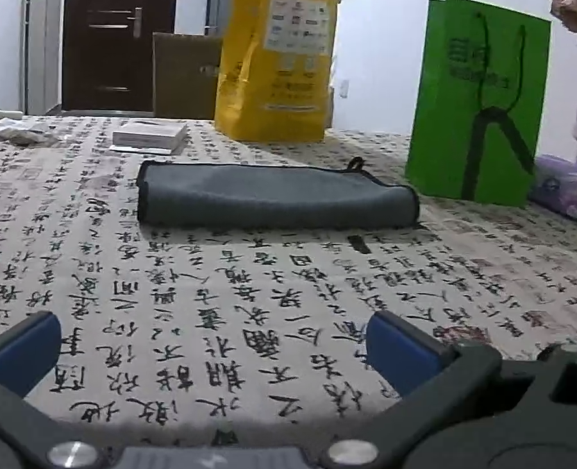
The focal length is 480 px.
1. Looking at this photo, what's the depth of the spot at pixel (89,363)?
A) 1.033 meters B) 0.509 meters C) 0.251 meters
C
2. Of the two, the spot at pixel (527,400) and the spot at pixel (420,164), which one is farther back?
A) the spot at pixel (527,400) B) the spot at pixel (420,164)
B
3. Am I right that the spot at pixel (504,103) is closer to the camera than the spot at pixel (0,35), or not?
A) No B) Yes
B
4. Between the spot at pixel (334,324) and the spot at pixel (403,73), what's closest to the camera?
A) the spot at pixel (403,73) B) the spot at pixel (334,324)
B
5. How much distance lies between the spot at pixel (89,363) and the spot at pixel (0,35), point to point?
A) 8.417 meters B) 5.291 meters C) 3.326 meters
C
